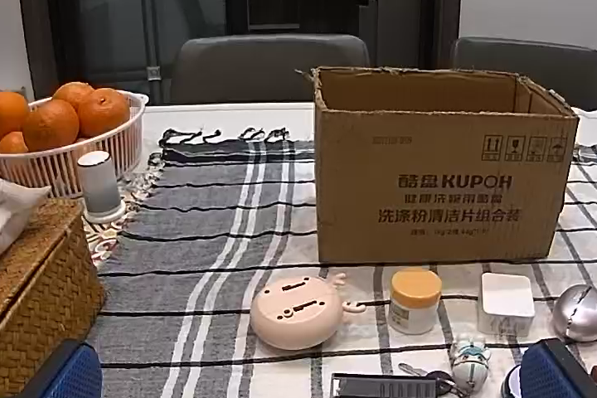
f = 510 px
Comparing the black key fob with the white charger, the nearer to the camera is the black key fob.
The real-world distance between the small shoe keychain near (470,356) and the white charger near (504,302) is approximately 7 cm.
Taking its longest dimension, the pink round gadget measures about 9 cm.
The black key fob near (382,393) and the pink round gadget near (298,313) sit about 9 cm from each other.
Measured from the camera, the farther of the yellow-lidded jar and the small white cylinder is the small white cylinder.
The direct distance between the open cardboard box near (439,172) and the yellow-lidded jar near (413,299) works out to 11 cm.
